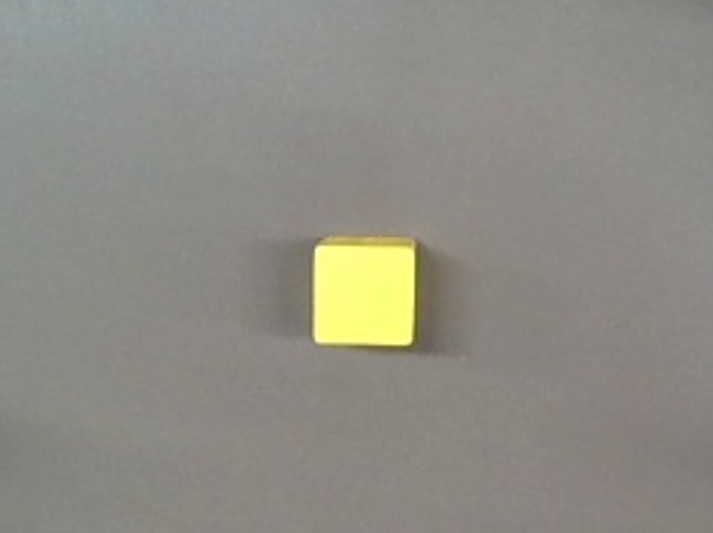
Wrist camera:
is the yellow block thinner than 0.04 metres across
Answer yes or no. no
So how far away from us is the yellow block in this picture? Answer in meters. The yellow block sits about 0.528 metres away.
